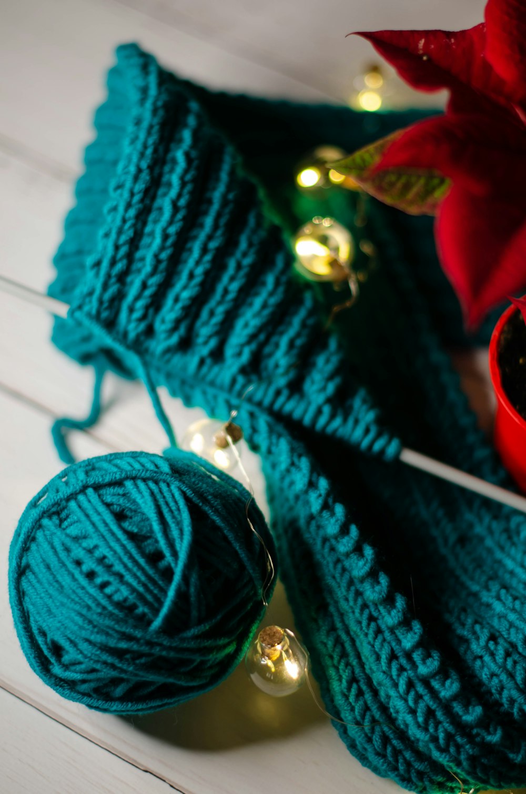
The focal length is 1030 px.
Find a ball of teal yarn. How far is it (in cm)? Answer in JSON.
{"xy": [138, 579], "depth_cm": 35.7}
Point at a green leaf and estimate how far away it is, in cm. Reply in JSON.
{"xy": [394, 180], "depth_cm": 34.8}
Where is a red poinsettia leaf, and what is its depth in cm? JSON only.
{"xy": [445, 65], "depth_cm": 33.7}
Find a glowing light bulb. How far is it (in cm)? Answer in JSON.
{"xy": [276, 661], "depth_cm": 40.1}
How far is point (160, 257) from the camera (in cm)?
42.8
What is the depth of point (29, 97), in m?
0.52
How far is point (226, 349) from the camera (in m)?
0.44
